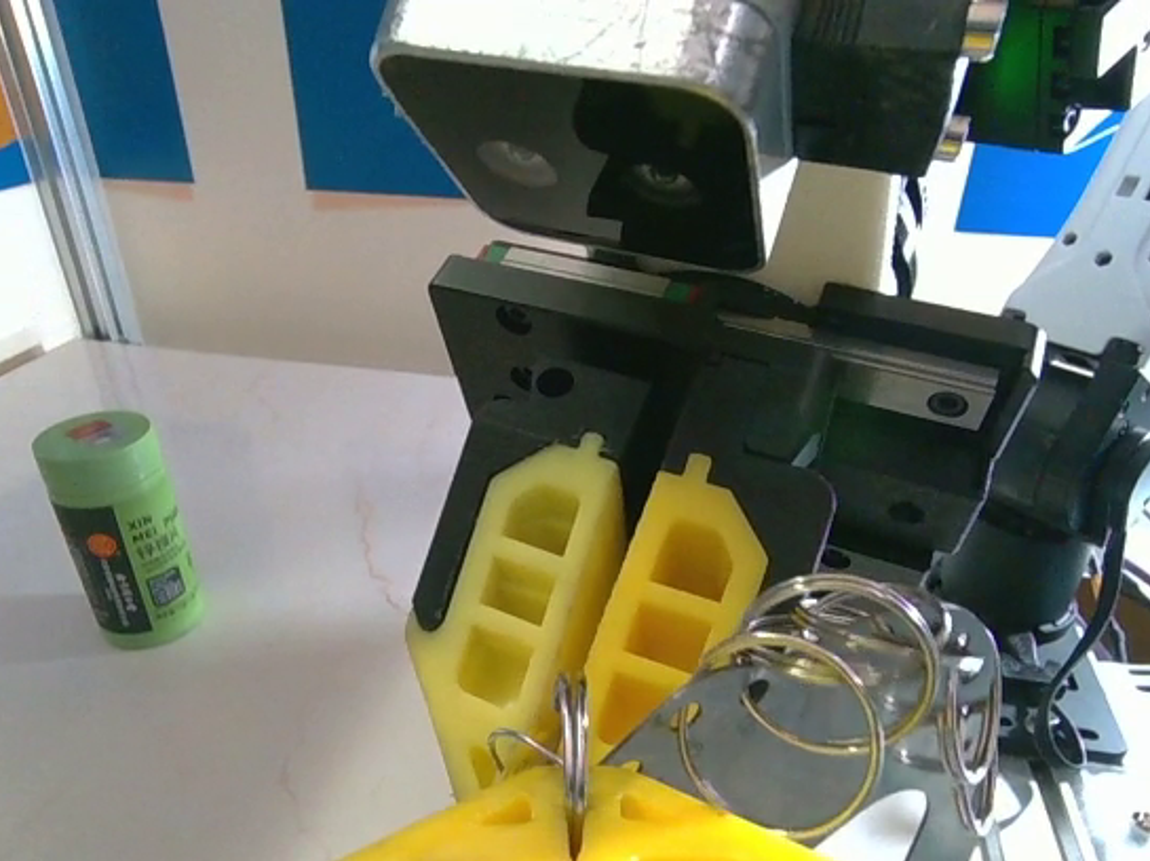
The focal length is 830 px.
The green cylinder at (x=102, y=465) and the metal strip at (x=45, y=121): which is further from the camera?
metal strip
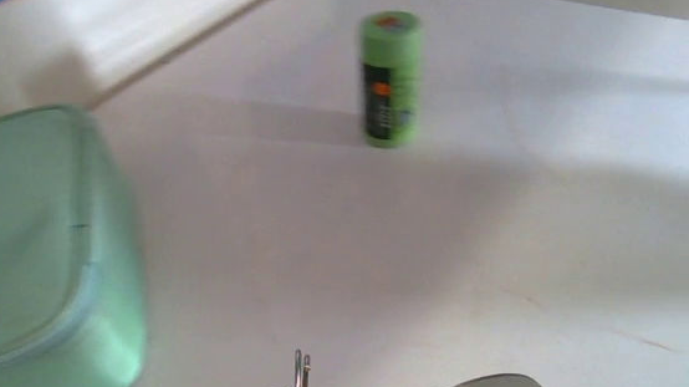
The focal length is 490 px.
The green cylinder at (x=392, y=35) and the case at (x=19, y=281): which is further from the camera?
green cylinder
